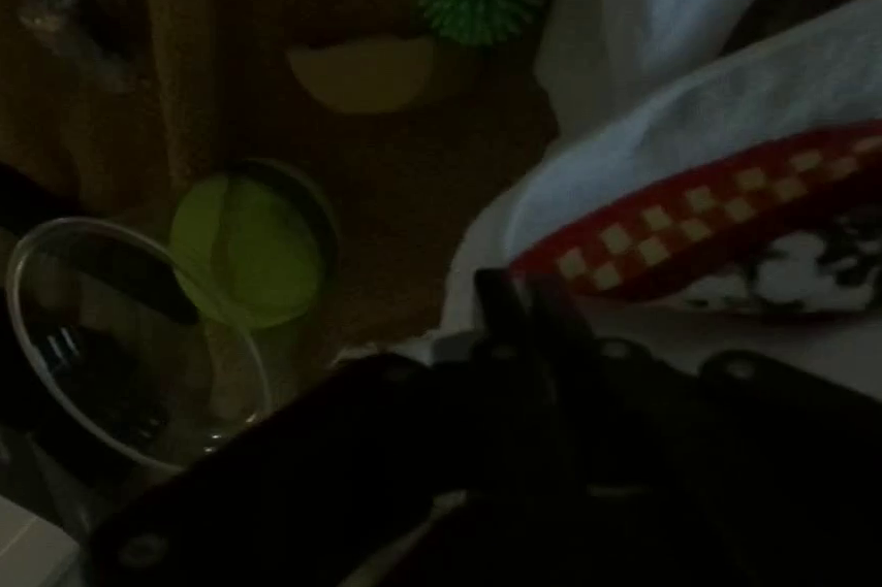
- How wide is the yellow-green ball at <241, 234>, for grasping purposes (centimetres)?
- The span of the yellow-green ball at <241, 234> from edge to edge is 4.9 cm.
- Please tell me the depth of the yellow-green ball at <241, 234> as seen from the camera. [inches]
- The yellow-green ball at <241, 234> lies at roughly 10.1 in from the camera.
